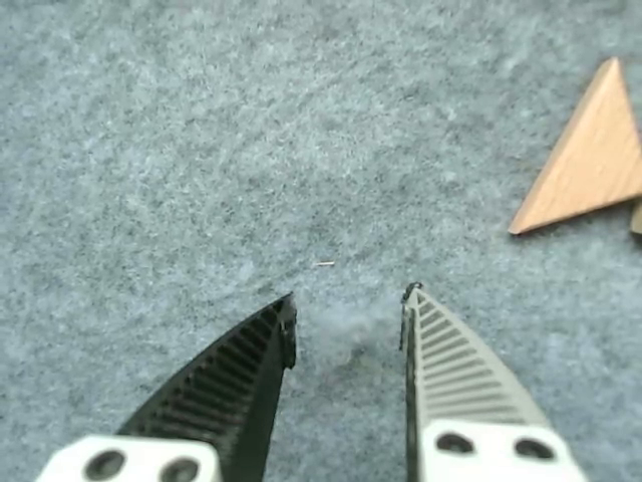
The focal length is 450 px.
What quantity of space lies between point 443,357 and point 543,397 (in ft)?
0.173

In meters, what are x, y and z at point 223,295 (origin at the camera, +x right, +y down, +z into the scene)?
(-0.030, 0.017, 0.140)

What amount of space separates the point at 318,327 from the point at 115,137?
0.085m

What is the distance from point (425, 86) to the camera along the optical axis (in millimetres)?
124

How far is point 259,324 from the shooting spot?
112mm

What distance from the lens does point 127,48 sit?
13.6 cm

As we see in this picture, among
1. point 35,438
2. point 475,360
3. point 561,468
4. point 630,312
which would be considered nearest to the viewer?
point 561,468

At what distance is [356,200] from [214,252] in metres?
0.046

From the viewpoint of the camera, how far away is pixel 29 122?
144 mm

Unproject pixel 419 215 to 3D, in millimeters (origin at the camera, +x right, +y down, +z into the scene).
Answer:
(28, -7, 128)

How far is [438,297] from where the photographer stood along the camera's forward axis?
0.131 m

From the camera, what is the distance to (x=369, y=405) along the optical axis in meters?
0.138

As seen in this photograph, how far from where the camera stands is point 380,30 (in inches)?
4.89

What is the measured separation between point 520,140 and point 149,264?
115mm

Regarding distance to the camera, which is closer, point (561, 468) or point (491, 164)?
point (561, 468)

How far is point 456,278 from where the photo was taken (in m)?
0.129

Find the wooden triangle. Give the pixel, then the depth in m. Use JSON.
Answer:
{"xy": [591, 161], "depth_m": 0.112}

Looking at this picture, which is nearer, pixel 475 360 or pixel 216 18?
pixel 475 360
